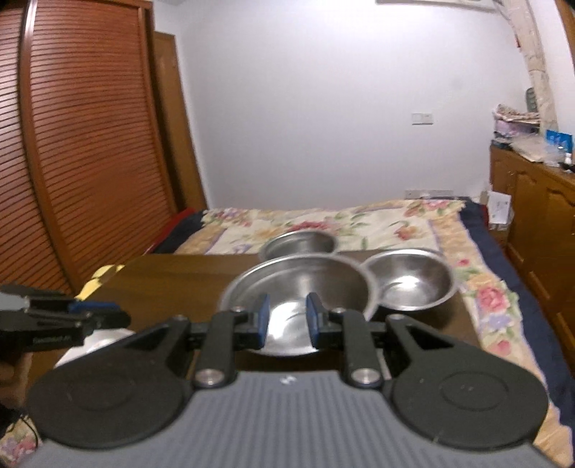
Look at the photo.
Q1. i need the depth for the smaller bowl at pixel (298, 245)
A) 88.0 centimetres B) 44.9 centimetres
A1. B

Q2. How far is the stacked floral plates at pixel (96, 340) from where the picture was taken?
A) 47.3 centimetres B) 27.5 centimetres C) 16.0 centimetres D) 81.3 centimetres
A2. B

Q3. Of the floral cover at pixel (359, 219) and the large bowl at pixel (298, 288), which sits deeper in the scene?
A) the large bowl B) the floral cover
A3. B

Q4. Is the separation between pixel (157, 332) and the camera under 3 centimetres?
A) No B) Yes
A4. A

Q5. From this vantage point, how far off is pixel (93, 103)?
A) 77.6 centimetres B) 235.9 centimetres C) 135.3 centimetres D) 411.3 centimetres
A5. A

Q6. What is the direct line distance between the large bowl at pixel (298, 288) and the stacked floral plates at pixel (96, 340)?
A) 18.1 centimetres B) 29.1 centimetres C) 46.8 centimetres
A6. B

